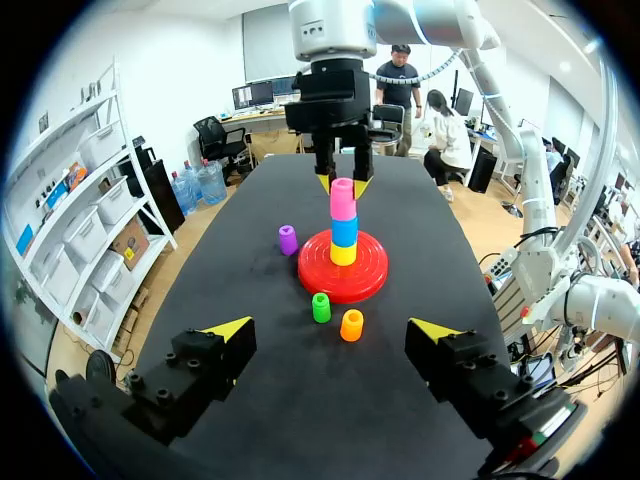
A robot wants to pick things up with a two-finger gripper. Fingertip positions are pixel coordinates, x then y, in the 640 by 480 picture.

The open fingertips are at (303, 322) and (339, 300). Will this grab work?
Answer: Yes

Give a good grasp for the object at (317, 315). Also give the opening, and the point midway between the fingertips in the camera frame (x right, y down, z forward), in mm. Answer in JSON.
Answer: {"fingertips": [[307, 311], [336, 309]], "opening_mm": 45, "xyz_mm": [-13, 101, 313]}

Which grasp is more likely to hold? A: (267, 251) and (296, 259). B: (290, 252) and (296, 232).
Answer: B

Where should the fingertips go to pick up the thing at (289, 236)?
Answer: [[276, 245], [301, 240]]

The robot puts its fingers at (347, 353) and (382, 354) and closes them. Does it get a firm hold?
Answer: No

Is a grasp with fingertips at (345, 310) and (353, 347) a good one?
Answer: Yes

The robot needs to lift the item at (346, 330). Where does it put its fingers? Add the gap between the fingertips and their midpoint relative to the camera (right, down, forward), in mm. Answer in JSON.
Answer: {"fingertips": [[335, 325], [368, 330]], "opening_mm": 49, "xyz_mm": [32, 122, 289]}

